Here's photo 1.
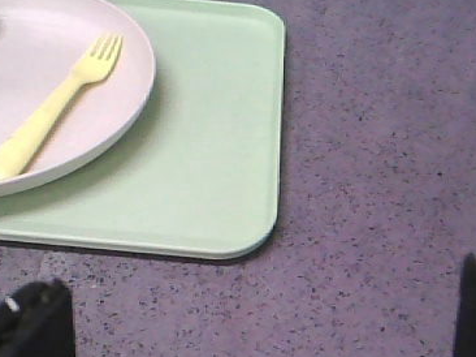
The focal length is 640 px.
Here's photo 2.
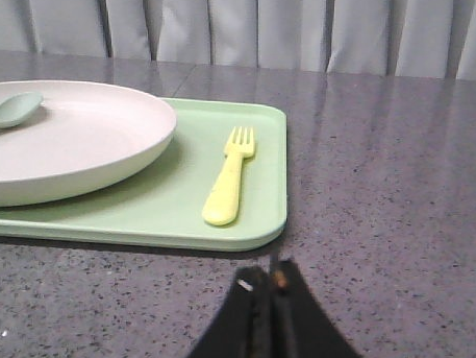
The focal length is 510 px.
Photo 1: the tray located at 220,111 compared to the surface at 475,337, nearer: The surface at 475,337.
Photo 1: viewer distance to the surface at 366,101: 46.7 centimeters.
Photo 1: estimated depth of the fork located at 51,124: 42.0 centimeters.
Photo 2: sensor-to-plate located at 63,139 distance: 44.7 centimeters.
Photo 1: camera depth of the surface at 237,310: 33.8 centimeters.
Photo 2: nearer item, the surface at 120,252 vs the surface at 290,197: The surface at 120,252.
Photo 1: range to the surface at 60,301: 11.1 centimeters.
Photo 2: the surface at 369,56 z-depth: 71.5 centimeters.
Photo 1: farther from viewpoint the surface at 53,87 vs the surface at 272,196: The surface at 53,87.
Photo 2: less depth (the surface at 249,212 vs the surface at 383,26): The surface at 249,212.
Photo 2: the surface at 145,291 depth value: 26.6 centimeters.
